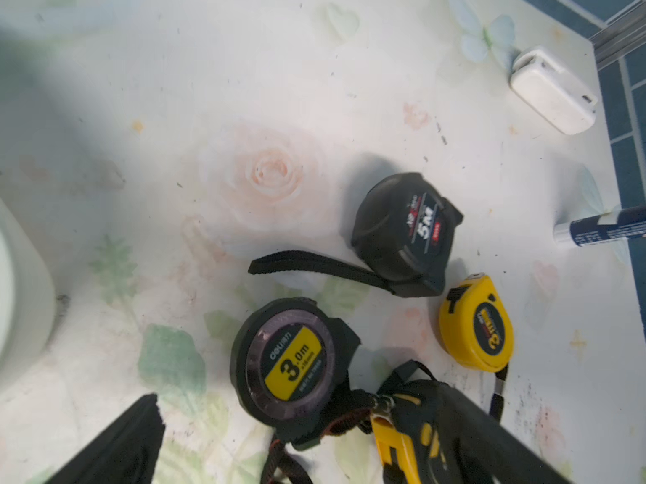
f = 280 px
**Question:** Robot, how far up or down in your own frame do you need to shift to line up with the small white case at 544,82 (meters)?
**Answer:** Around 0.095 m up, I think.

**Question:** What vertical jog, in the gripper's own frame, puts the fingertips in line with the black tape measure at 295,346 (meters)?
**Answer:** Move the gripper 0.025 m down.

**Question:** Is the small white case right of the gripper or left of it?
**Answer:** Right, judging by the image.

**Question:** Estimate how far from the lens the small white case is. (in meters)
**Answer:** I'd say 0.297 m.

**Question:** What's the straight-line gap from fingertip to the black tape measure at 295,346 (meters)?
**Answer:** Something like 0.053 m.

